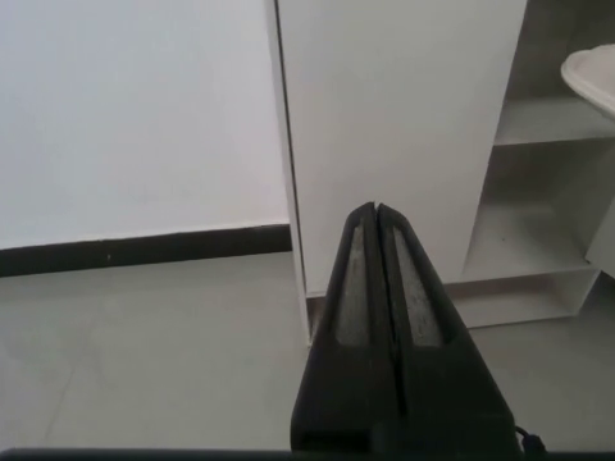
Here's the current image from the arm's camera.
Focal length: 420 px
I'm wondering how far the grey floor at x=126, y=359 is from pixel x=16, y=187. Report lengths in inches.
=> 12.5
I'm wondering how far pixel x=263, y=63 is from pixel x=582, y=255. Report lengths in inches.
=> 21.1
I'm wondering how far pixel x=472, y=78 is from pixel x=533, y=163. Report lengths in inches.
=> 15.3
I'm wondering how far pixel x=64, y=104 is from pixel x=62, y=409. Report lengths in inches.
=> 16.7
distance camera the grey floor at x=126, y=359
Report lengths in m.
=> 0.643
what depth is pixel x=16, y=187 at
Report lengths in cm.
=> 67.7
